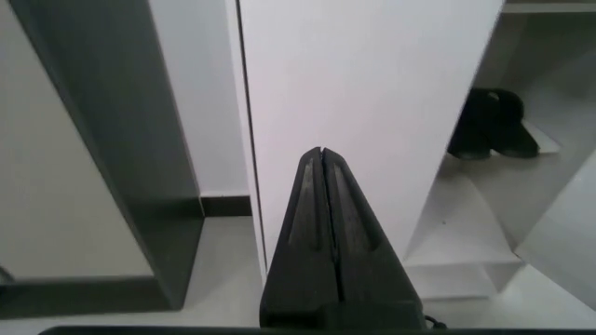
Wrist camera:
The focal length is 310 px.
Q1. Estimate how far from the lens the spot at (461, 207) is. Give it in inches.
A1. The distance from the camera to the spot at (461, 207) is 22.7 inches.

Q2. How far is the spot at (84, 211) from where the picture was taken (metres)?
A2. The z-distance from the camera to the spot at (84, 211) is 0.373 metres.

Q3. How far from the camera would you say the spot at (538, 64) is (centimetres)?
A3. The camera sees the spot at (538, 64) at a depth of 46.2 centimetres.

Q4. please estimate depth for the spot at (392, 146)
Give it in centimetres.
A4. The depth of the spot at (392, 146) is 33.5 centimetres.

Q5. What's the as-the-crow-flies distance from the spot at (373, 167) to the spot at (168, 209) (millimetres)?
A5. The spot at (373, 167) and the spot at (168, 209) are 351 millimetres apart.

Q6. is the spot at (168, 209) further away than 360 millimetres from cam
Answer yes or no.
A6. Yes

